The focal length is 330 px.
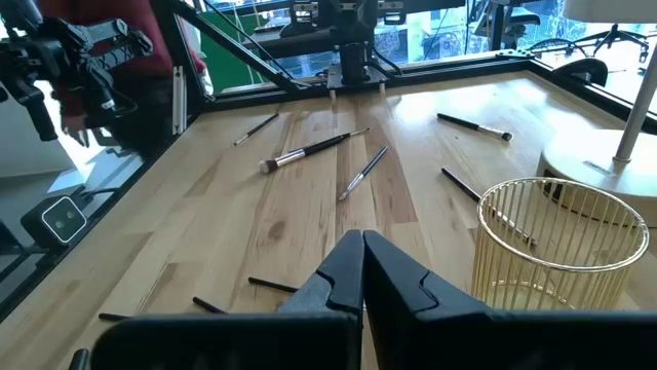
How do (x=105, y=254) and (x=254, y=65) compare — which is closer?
(x=105, y=254)

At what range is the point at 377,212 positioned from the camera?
1.209ft

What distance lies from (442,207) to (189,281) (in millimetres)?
268

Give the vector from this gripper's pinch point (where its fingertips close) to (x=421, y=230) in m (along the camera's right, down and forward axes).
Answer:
(0.076, 0.026, 0.223)

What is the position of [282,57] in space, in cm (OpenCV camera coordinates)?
(-17.4, -43.4, 111.7)

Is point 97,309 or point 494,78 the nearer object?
point 97,309

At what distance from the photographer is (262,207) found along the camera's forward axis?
1.341 feet

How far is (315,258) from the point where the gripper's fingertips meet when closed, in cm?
22.0

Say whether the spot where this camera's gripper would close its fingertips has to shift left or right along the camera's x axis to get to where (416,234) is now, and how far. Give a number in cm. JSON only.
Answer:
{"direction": "right", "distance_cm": 7.0}

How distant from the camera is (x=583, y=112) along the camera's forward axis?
1.641 feet

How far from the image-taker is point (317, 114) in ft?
2.134

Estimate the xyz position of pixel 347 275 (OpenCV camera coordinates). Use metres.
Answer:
(0.003, 0.019, 0.073)

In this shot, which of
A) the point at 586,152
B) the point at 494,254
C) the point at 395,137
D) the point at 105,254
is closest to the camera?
the point at 494,254

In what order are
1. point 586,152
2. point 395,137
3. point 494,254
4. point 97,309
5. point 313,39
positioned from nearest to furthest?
point 494,254, point 97,309, point 586,152, point 395,137, point 313,39

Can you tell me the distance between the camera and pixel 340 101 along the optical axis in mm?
695

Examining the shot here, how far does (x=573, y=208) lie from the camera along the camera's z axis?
0.215 meters

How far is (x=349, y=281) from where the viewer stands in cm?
7.0

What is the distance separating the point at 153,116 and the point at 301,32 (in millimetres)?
566

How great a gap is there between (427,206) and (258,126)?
15.38 inches

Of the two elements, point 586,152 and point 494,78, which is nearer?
point 586,152

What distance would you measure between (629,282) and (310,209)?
292 mm

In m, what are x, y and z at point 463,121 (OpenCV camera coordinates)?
(0.201, -0.101, 0.519)

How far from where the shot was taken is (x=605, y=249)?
199 mm

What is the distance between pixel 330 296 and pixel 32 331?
1.208 ft

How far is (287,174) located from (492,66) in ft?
1.739

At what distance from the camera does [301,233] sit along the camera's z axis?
0.356 m

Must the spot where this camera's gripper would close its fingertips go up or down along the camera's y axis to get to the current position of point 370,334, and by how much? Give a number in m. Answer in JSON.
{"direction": "down", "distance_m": 0.091}
